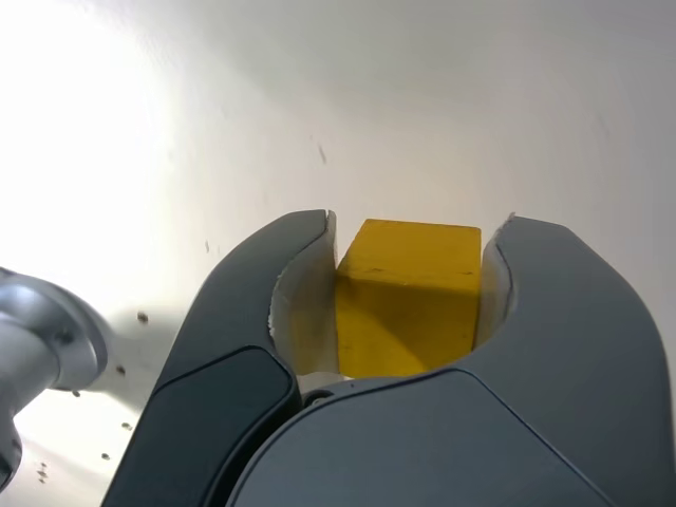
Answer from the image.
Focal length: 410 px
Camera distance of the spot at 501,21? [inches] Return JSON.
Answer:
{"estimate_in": 6.3}
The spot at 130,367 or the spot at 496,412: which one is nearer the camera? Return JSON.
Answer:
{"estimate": "spot at 496,412"}
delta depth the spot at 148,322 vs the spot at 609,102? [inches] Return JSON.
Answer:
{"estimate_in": 5.1}
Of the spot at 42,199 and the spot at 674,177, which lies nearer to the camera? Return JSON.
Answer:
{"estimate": "spot at 674,177"}
